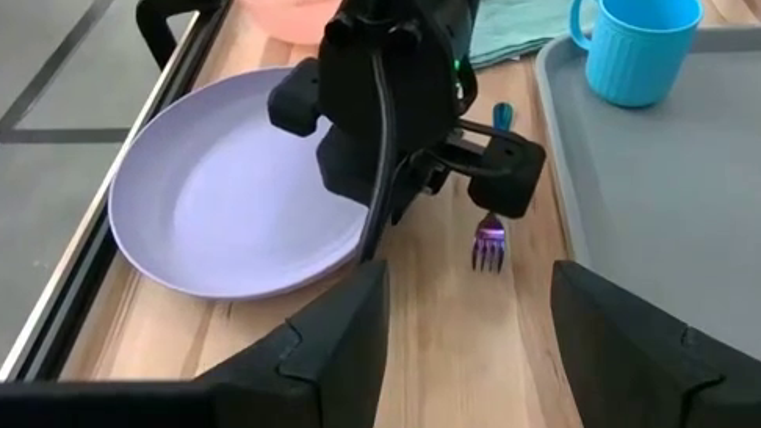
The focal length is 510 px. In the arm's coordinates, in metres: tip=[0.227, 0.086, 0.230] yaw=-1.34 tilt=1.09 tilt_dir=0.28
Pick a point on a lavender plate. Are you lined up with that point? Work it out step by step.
Lavender plate: at (232, 226)
Spot straight below the gripper: below the picture
Error right in the picture ≈ -0.200 m
Error up in the picture ≈ 0.205 m
Picture right, in the arm's axes = (cos(yaw), sin(yaw)) = (cos(-1.34), sin(-1.34)) = (0.229, -0.973)
Picture up, in the arm's axes = (-sin(yaw), cos(yaw)) = (0.973, 0.229)
Move = error right * picture right + error up * picture up = -0.200 * (0.229, -0.973) + 0.205 * (0.973, 0.229) = (0.154, 0.242) m
New position = tip + move = (0.227, 0.086) + (0.154, 0.242) = (0.381, 0.328) m
Length of the move = sqrt(0.154^2 + 0.242^2) = 0.287 m
Lined up (within 0.02 m)? 0.287 >= 0.02, so no
